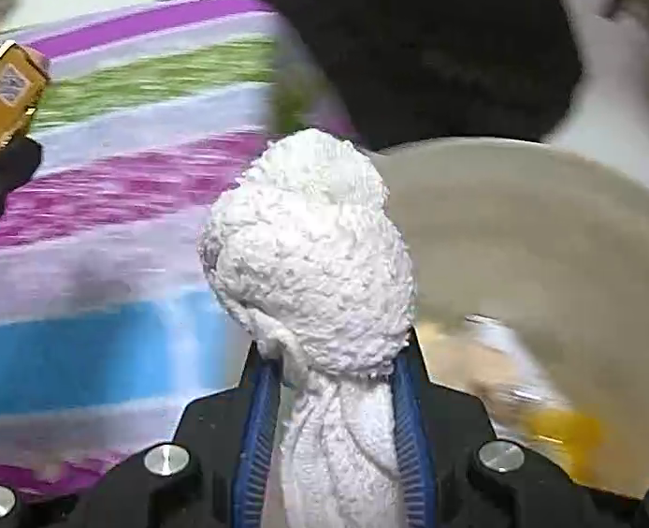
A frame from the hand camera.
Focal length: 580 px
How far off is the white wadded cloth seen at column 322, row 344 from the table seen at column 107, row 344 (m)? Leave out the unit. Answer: 0.230
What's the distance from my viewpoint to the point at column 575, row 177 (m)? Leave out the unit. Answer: 0.269
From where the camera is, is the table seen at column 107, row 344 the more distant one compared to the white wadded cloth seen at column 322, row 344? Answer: Yes.
